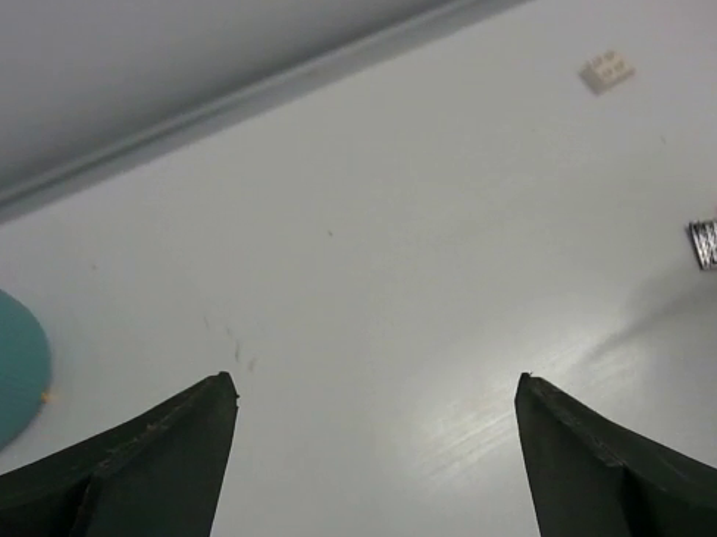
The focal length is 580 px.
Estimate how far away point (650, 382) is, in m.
0.510
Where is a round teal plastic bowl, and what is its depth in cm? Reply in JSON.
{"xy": [12, 383], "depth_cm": 42.0}
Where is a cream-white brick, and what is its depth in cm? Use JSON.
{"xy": [606, 72], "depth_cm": 60.3}
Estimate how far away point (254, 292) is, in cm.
52.0
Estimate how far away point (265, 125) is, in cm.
57.5
